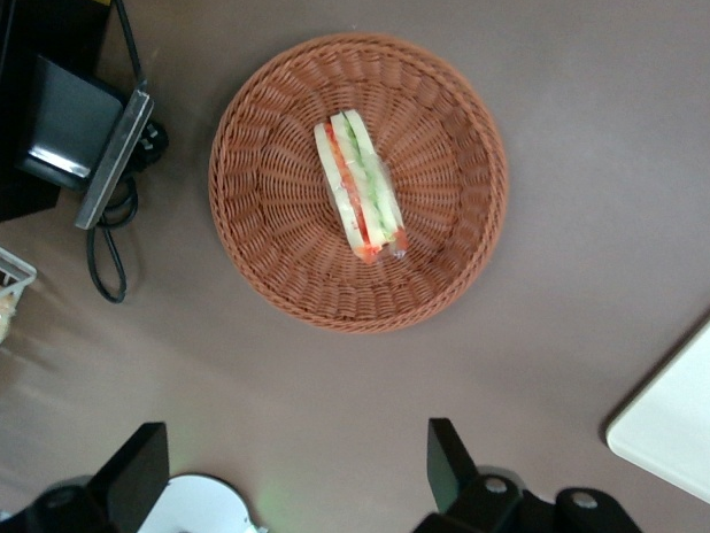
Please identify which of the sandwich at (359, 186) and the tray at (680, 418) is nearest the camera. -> The sandwich.
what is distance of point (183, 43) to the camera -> ~46.0 centimeters.
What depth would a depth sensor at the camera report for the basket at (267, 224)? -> ~50.1 centimeters.
